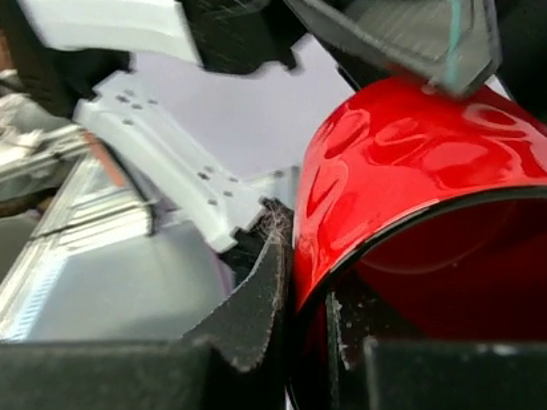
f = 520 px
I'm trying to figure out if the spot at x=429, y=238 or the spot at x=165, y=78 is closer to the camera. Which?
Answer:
the spot at x=429, y=238
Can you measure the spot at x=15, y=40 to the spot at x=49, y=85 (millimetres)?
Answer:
45 mm
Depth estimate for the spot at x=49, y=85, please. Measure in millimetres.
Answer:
466 mm
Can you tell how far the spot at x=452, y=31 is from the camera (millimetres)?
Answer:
127 mm
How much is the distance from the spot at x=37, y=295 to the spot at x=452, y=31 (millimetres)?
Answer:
892 mm
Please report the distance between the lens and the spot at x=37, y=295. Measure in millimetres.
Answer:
886 mm
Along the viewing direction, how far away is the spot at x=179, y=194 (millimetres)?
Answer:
509 mm
